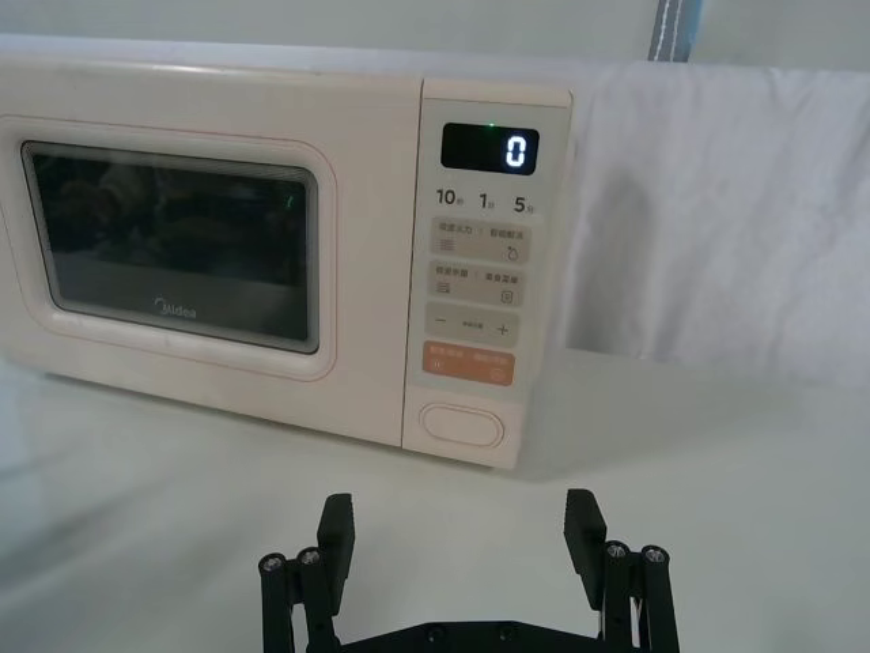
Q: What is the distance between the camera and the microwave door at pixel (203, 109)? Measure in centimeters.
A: About 32.4 cm from the camera.
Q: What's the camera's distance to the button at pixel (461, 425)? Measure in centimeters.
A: Estimated at 36.1 cm.
